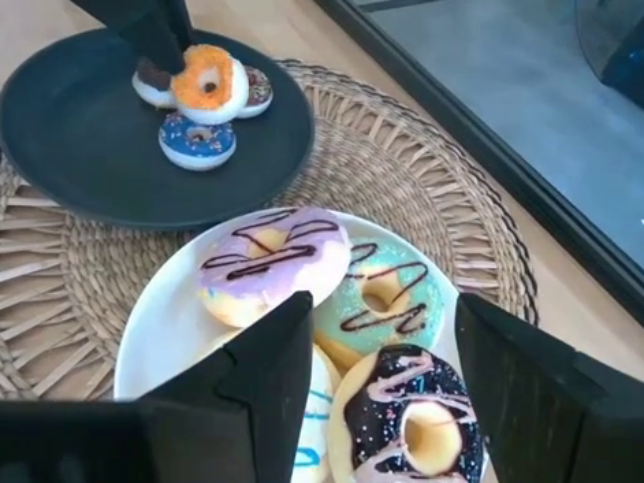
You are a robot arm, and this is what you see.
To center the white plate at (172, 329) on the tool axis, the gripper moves 0.10 m left and 0.07 m down.
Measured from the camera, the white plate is 0.23 m away.
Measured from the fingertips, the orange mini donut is 0.24 m away.
